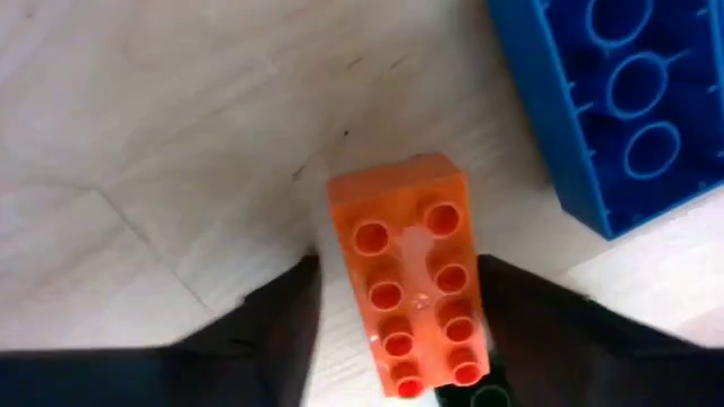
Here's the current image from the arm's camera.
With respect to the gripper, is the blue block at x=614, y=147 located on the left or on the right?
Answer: It's right for the blue block at x=614, y=147.
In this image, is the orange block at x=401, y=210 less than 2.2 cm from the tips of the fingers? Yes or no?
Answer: No.
